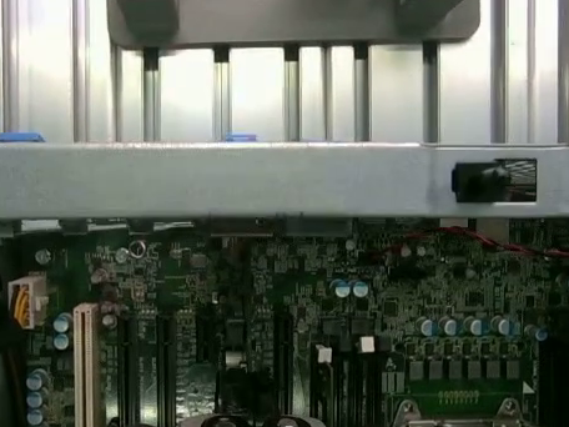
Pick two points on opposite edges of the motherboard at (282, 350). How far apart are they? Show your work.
Real size ≈ 27.2 cm
Edges: (28, 350), (538, 350)
Size in pixels = 538 - 28 = 510 px
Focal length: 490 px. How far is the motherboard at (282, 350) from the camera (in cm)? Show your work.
Distance = focal length * real size / size in pixels = 490 * 27.2 / 510 = 26.1 cm
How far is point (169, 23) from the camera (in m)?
0.262
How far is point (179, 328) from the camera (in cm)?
25.9
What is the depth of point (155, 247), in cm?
25.8
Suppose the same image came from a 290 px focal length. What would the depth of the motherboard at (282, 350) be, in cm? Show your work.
Distance = focal length * real size / size in pixels = 290 * 27.2 / 510 = 15.5 cm
